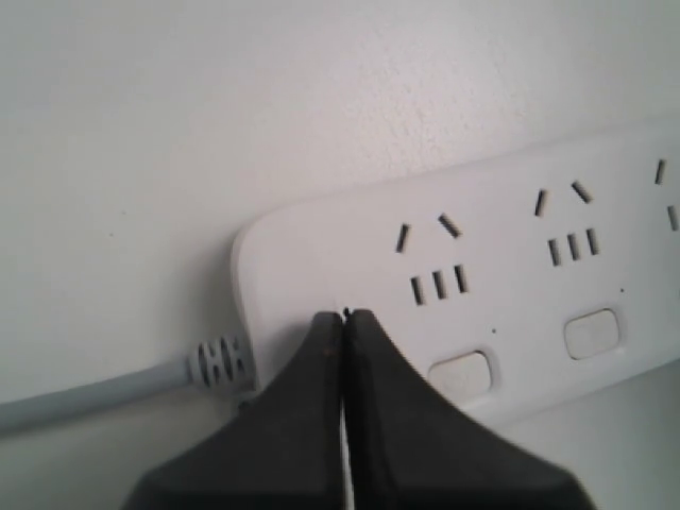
How far into the scene is the surface at (646, 222), counting from the camera? Reply in plain English. About 15.3 centimetres.
Tell me the distance between the surface at (646, 222) and the surface at (102, 404). Reply in plain English. Estimated: 15.8 centimetres.
The surface at (166, 125) — depth? Reply in plain English. Somewhere near 14.6 centimetres.
Compare the depth of the surface at (167, 19) and the surface at (266, 441). Which is farther? Reply in plain English. It would be the surface at (167, 19).
What's the as-the-crow-flies distance from the surface at (266, 441) to the surface at (226, 337)? Reply in plain English. About 7.0 centimetres, straight-line.
How much distance separates the camera from the surface at (102, 404)? Reply in plain English. 13.5 centimetres, roughly.
How far off is the surface at (99, 156) from the surface at (167, 19)? Reply in plain English. It's about 4.3 centimetres.
